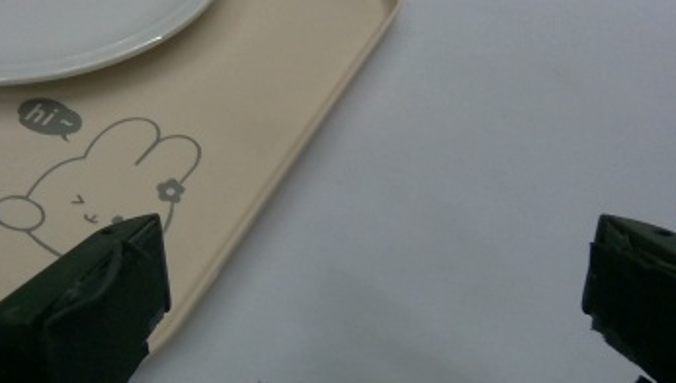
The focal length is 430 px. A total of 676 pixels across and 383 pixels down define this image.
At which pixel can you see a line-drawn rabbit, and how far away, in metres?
[84,194], 0.178 metres

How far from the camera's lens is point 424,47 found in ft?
0.819

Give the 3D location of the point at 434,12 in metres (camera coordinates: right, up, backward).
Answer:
(0.061, 0.113, -0.270)

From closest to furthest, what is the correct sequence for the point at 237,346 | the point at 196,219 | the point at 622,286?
the point at 622,286 < the point at 237,346 < the point at 196,219

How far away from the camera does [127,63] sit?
220mm

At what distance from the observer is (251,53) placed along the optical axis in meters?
0.232

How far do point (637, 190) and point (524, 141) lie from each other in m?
0.059

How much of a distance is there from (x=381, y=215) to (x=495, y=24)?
163 millimetres

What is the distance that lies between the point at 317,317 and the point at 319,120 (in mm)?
93

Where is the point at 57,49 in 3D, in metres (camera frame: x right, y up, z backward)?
(-0.146, 0.074, -0.221)

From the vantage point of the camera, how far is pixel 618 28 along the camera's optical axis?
11.08 inches

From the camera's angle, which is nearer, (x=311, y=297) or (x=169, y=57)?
(x=311, y=297)

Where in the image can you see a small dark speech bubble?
(49, 118)

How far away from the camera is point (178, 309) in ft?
0.505

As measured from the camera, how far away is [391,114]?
21.8 centimetres

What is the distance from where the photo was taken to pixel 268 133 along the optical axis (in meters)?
0.204

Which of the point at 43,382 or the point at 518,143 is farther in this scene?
the point at 518,143

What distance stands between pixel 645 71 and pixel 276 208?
0.241 meters

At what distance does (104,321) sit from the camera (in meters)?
0.064
